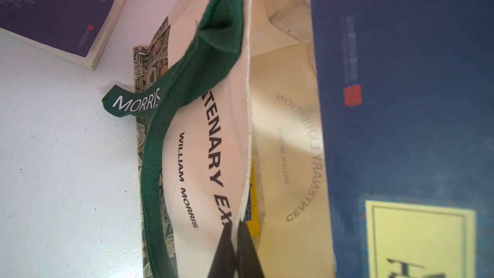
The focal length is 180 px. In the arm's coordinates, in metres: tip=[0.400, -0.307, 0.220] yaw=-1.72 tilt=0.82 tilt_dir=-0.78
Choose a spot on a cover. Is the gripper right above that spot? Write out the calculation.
Cover: at (53, 6)
Going straight down, the gripper lands at: (214, 222)
Offset right in the image ≈ -0.129 m
Offset up in the image ≈ 0.200 m
Image right, in the arm's axes = (cos(yaw), sin(yaw)) = (cos(-1.72), sin(-1.72)) = (-0.149, -0.989)
Image up, in the arm's axes = (-sin(yaw), cos(yaw)) = (0.989, -0.149)
Move = offset right × image right + offset up × image up = -0.129 × (-0.149, -0.989) + 0.200 × (0.989, -0.149) = (0.217, 0.098) m
New position = tip + move = (0.400, -0.307) + (0.217, 0.098) = (0.617, -0.209) m
Distance to move = √(0.217² + 0.098²) = 0.238 m
Lined up (within 0.02 m)? 0.238 ≥ 0.02, so no
